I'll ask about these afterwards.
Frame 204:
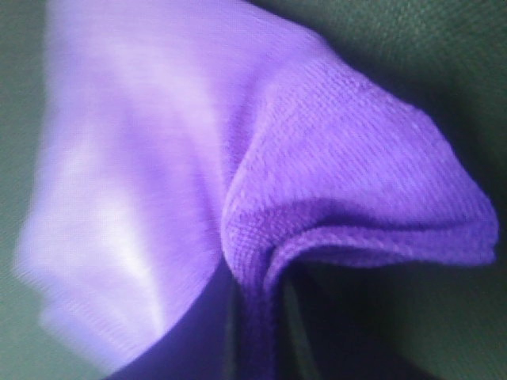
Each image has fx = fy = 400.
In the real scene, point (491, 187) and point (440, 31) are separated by 0.054 m, point to point.
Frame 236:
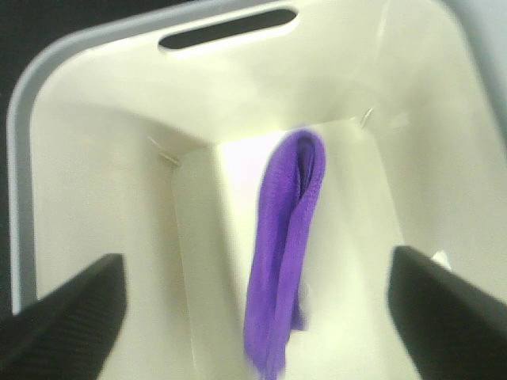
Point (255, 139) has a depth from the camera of 0.404 m.
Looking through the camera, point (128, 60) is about 0.255 m away.
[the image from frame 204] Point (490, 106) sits 0.130 m from the camera.
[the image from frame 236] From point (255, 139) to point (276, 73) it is 0.113 m.
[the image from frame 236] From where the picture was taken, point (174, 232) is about 0.390 m away.
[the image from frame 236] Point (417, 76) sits 0.283 m from the camera.
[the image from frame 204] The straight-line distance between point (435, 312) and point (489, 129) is 0.068 m.
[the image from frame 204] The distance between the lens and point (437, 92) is 0.136 m.
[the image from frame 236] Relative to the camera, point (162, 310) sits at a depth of 0.337 m.
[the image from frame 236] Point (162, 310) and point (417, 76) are 0.273 m apart.
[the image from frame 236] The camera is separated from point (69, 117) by 0.260 m.
